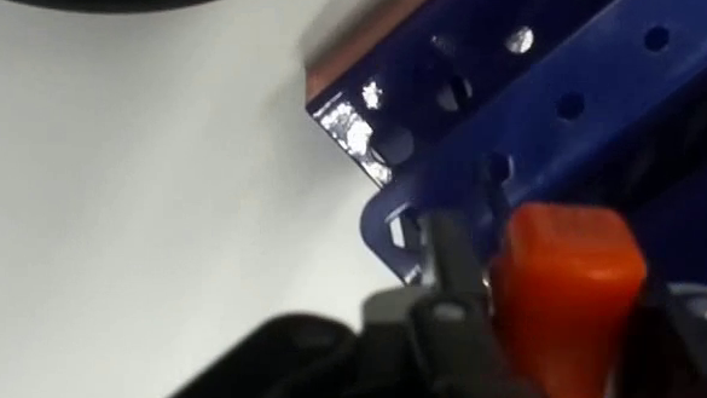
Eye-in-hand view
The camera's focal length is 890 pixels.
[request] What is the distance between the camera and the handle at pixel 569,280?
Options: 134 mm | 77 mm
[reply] 134 mm
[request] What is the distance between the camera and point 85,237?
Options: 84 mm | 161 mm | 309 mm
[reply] 309 mm
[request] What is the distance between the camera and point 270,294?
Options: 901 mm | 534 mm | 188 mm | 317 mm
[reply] 317 mm
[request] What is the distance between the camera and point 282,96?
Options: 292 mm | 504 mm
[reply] 292 mm
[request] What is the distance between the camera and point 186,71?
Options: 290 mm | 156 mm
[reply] 290 mm
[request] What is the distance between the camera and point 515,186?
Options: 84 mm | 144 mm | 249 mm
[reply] 249 mm
